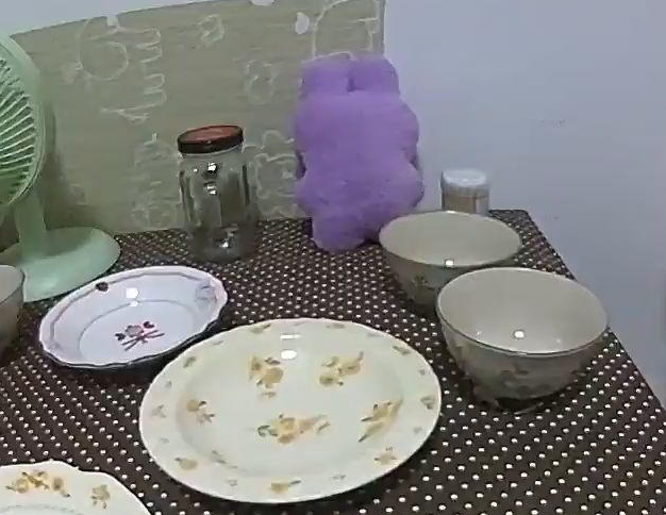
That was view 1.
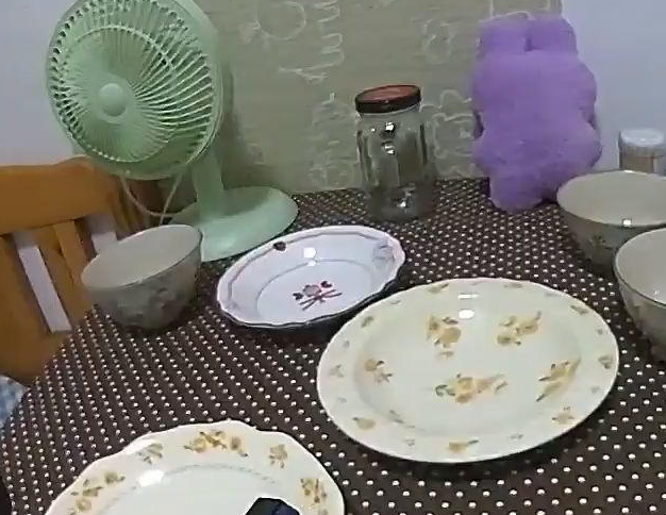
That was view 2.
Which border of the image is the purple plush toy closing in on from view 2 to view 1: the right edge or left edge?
left edge
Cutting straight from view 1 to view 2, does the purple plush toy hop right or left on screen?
right
